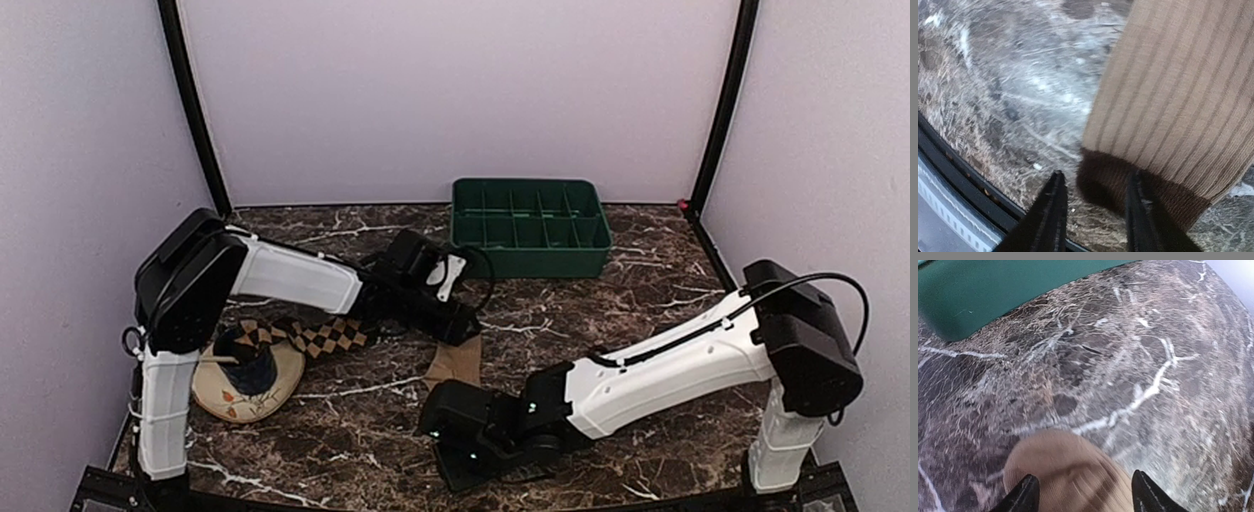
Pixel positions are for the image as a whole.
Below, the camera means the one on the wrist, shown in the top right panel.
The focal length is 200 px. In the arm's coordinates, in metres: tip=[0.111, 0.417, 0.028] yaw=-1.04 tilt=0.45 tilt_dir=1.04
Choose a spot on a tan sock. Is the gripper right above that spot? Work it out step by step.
Tan sock: at (1189, 73)
Going straight down, the gripper lands at: (1106, 162)
Error right in the image ≈ 0.035 m
Error up in the image ≈ 0.044 m
Image right, in the arm's axes = (cos(yaw), sin(yaw)) = (cos(-1.04), sin(-1.04)) = (0.506, -0.862)
Image up, in the arm's axes = (-sin(yaw), cos(yaw)) = (0.862, 0.506)
Move = error right × image right + error up × image up = 0.035 × (0.506, -0.862) + 0.044 × (0.862, 0.506) = (0.056, -0.008) m
Target = tip + move = (0.111, 0.417) + (0.056, -0.008) = (0.167, 0.409) m
Length of the move = √(0.056² + (-0.008)²) = 0.057 m
Lined up (within 0.02 m)? 0.057 ≥ 0.02, so no
